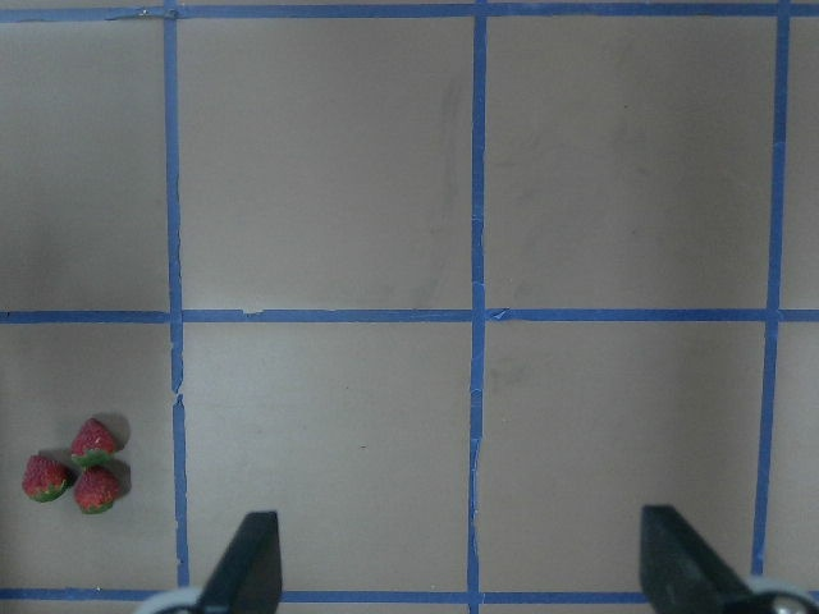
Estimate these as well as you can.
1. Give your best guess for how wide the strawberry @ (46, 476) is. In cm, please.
It measures about 3.3cm.
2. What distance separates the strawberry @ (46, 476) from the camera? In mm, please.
It's roughly 472mm from the lens.
